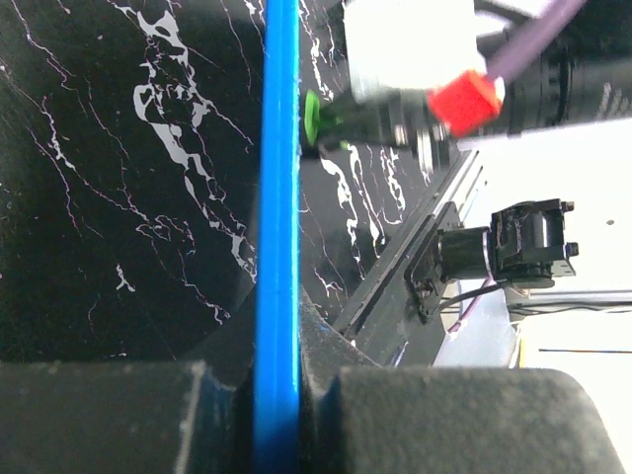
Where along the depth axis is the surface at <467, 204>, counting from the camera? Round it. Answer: 68 cm
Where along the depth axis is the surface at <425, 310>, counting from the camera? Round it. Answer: 49 cm
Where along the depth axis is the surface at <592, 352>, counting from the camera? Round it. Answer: 289 cm
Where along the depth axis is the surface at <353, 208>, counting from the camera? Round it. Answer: 40 cm
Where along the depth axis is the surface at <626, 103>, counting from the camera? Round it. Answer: 22 cm
